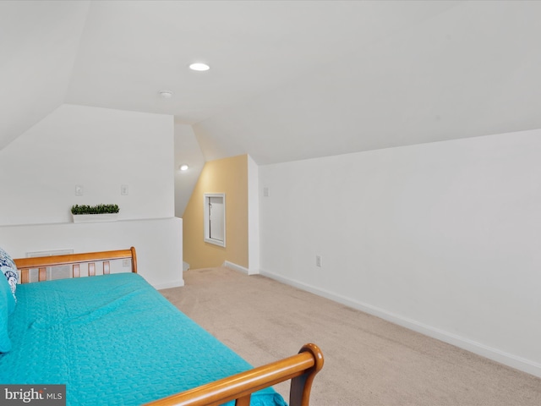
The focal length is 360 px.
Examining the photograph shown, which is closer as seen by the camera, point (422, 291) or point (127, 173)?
point (422, 291)

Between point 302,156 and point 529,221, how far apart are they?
2382 millimetres

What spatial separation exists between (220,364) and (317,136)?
2.85 m

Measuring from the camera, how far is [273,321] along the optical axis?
3.25 m

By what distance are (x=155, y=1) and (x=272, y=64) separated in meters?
1.12

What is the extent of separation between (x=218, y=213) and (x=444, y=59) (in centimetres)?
439

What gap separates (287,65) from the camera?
111 inches

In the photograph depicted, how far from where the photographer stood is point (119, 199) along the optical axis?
426cm

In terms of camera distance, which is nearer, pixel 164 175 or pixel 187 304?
pixel 187 304

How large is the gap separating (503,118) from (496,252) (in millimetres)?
890

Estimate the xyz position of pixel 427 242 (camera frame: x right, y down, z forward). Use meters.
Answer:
(1.26, 0.32, 2.93)

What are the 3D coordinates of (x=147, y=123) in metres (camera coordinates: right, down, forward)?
(-1.48, -0.96, 4.39)

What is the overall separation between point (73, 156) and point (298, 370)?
386cm

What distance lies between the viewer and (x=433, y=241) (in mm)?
2883

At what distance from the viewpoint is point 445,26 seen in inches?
80.0

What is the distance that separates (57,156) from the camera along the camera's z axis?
3.91 meters

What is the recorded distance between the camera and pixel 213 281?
4672mm

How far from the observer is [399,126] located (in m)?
2.95

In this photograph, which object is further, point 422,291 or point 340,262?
point 340,262

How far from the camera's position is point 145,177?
174 inches

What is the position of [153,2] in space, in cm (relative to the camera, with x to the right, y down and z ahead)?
(-60, -103, 187)

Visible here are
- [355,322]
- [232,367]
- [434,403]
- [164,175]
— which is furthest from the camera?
[164,175]

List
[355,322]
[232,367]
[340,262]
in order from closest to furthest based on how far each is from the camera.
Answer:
[232,367] < [355,322] < [340,262]
